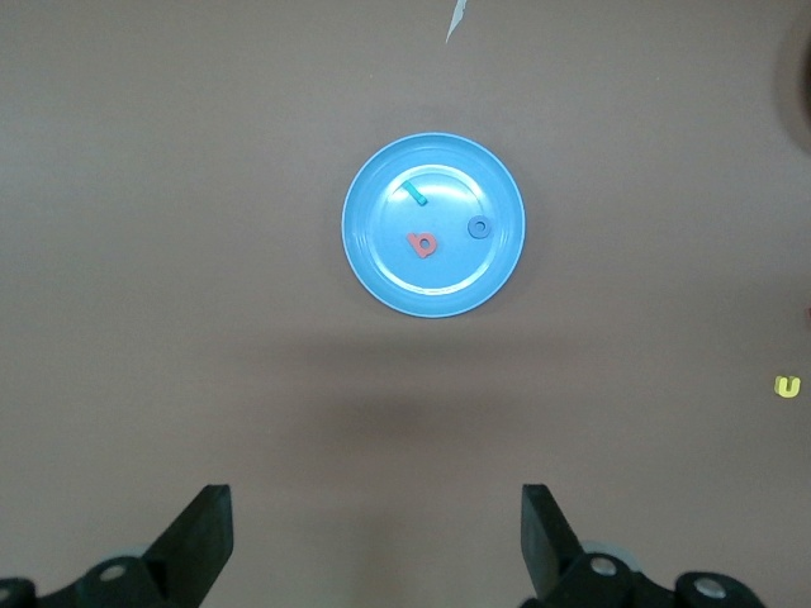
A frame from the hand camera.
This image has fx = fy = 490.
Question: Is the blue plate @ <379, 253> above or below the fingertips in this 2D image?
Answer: above

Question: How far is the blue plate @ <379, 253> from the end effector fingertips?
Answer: about 40.7 cm

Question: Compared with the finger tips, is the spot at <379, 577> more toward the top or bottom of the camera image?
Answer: bottom

